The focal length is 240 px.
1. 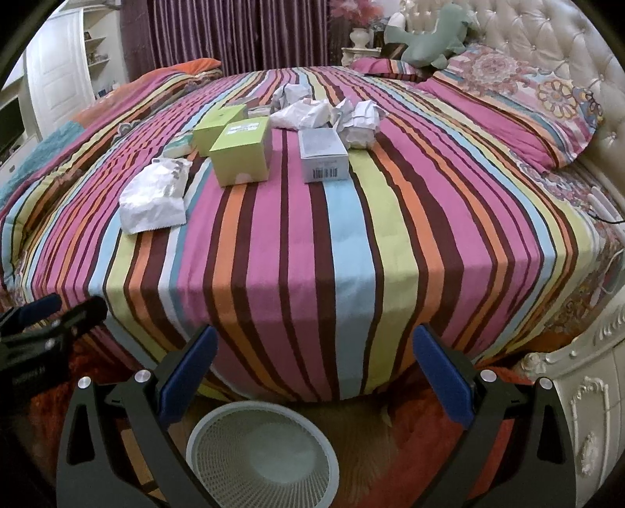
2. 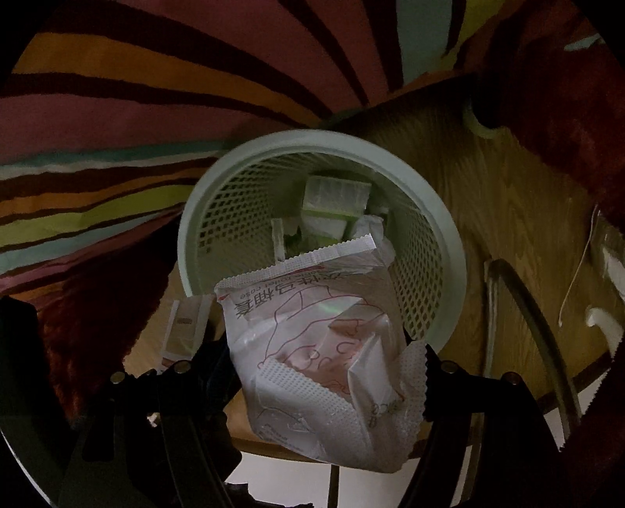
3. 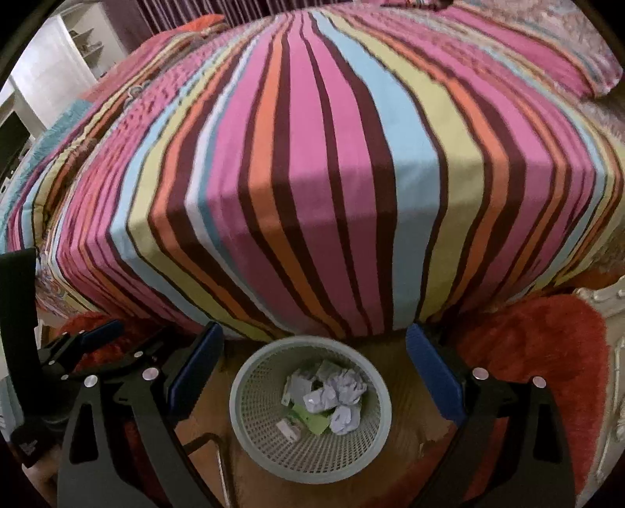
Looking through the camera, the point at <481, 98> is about 5.8 inches away.
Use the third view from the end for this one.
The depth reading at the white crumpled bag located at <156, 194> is 7.6 inches.
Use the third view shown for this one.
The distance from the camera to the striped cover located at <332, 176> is 5.7 inches.
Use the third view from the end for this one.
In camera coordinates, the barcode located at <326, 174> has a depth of 9.0 inches.
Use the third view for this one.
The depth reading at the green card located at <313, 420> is 16.0 inches.
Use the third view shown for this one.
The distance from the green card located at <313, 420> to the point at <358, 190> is 18.0 inches.
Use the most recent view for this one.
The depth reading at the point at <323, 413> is 15.9 inches.
